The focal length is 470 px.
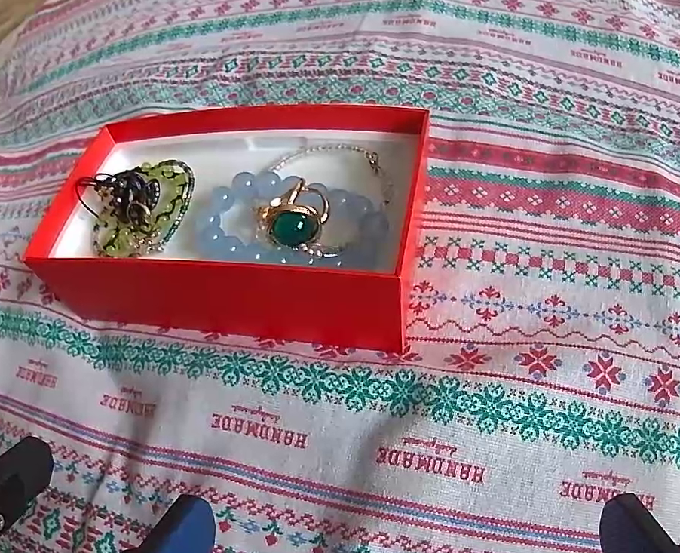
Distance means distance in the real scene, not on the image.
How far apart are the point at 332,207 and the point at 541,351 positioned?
10.9 centimetres

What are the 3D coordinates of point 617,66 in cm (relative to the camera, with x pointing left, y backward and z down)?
(-20.9, -29.8, -18.1)

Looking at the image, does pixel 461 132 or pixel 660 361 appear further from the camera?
pixel 461 132

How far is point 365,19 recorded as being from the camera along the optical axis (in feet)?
1.141

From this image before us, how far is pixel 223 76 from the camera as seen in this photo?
326 millimetres

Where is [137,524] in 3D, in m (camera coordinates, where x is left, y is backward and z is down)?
(0.097, -0.175, 0.105)

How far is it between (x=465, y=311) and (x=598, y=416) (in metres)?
0.077

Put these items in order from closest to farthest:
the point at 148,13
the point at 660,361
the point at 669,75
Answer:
the point at 660,361, the point at 669,75, the point at 148,13

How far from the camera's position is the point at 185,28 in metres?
0.407

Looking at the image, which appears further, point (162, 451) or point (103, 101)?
point (103, 101)

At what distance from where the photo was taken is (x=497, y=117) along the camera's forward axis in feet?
0.867

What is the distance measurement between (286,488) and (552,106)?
28.2 cm

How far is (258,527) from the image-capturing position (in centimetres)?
16.8

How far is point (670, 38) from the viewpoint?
0.968 ft

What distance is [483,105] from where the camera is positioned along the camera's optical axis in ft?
0.886

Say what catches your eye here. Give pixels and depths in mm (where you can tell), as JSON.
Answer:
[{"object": "green ring", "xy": [290, 228]}, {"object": "patterned cloth", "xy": [575, 385], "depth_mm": 170}, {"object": "red box", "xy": [243, 302], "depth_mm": 190}]

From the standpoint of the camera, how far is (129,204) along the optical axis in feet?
0.705

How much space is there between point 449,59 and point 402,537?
302mm
